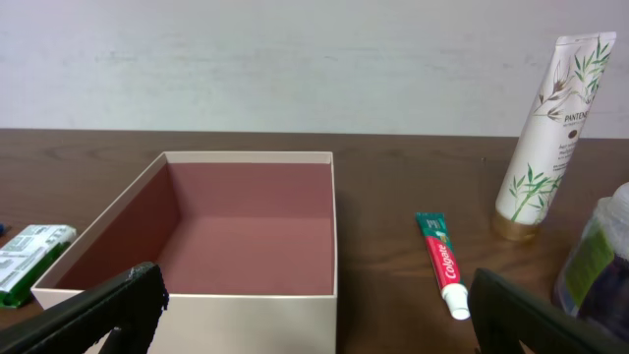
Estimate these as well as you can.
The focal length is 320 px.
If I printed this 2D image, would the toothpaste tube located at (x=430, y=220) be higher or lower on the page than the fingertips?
higher

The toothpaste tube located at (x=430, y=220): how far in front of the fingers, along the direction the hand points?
around 245 mm

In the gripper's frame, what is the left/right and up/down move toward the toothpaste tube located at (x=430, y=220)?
137 mm to the right, 131 mm down

